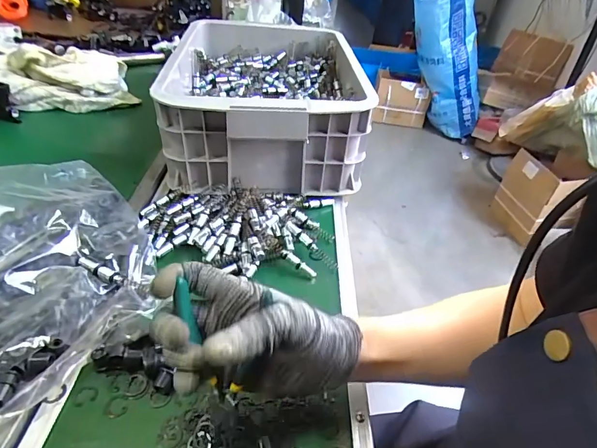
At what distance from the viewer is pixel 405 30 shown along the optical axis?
2.196 metres

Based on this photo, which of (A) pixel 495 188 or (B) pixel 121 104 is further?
(A) pixel 495 188

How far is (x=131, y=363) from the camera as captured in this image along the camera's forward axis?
1.128ft

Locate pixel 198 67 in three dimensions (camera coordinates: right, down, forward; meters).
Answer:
(-0.166, -0.259, 0.634)

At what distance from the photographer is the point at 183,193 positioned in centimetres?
52.8

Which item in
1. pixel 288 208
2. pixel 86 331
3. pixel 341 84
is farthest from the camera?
pixel 341 84

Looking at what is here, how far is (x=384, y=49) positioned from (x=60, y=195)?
2119 mm

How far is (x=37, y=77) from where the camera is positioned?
59.1cm

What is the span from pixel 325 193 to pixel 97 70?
42.4 centimetres

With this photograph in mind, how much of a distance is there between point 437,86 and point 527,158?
0.658 metres

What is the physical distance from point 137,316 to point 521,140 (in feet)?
5.372

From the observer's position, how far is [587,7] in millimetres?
1234

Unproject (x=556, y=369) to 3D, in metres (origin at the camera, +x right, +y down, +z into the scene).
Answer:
(0.127, 0.072, 0.189)

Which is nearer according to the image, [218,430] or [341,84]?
[218,430]

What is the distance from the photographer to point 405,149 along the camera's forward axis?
2.040m

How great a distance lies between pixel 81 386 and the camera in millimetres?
332

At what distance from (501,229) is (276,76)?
1.360 meters

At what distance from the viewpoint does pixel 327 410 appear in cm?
34.1

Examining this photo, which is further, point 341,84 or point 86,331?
point 341,84

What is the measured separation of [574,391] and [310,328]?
0.138 meters

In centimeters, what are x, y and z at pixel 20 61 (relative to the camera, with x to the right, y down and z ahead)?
(-41.9, -24.4, 57.7)

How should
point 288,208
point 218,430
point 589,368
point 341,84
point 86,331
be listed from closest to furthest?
1. point 589,368
2. point 218,430
3. point 86,331
4. point 288,208
5. point 341,84

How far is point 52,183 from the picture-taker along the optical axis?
16.75 inches
